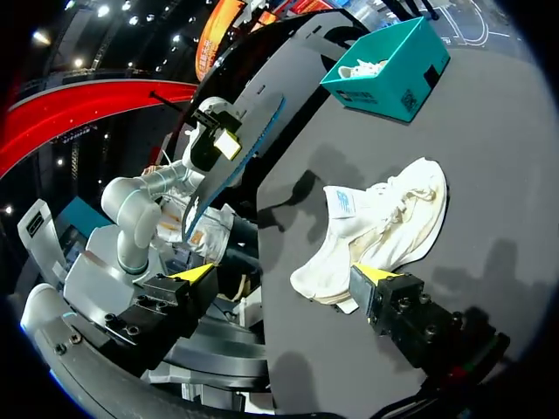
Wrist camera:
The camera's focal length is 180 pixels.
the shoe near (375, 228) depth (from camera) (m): 0.200
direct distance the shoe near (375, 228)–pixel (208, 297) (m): 0.190
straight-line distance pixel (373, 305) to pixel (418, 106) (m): 0.444
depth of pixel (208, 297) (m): 0.090
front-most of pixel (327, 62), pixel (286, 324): pixel (286, 324)
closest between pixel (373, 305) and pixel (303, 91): pixel (373, 305)
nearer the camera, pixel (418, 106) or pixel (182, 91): pixel (418, 106)
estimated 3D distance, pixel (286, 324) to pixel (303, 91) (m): 2.672
